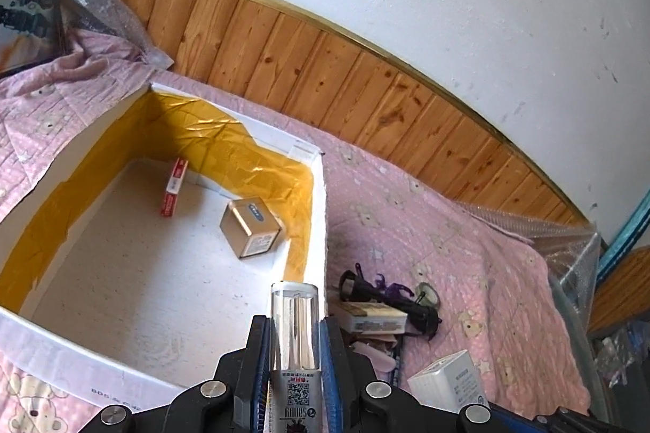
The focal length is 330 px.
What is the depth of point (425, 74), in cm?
59.7
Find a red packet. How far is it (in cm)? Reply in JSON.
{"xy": [174, 195], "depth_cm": 34.3}
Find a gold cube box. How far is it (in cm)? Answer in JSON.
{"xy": [251, 236], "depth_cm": 34.4}
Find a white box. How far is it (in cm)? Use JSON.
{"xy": [30, 331], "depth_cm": 12.2}
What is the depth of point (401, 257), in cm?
51.5
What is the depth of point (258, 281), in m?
0.362
